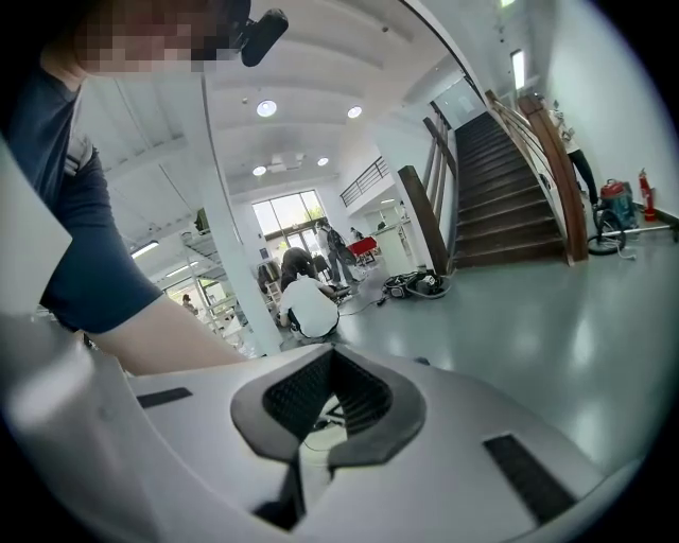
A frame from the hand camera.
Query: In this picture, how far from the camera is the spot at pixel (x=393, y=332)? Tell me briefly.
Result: Along the camera's viewing axis, the spot at pixel (x=393, y=332) is 1.1 metres out.
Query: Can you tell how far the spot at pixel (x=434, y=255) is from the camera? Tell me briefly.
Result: From the viewpoint of this photo, the spot at pixel (x=434, y=255) is 1.7 metres away.
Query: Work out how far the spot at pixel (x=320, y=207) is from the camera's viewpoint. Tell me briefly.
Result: The camera sees the spot at pixel (x=320, y=207) at a depth of 7.8 metres.
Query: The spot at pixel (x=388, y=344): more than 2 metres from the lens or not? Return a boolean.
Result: false
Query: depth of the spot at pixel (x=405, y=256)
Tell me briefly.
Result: The estimated depth of the spot at pixel (x=405, y=256) from the camera is 1.9 metres.
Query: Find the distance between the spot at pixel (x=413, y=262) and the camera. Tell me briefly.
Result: The spot at pixel (x=413, y=262) lies at roughly 2.5 metres from the camera.
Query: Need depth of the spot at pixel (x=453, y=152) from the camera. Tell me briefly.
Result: In camera coordinates, the spot at pixel (x=453, y=152) has a depth of 2.7 metres.
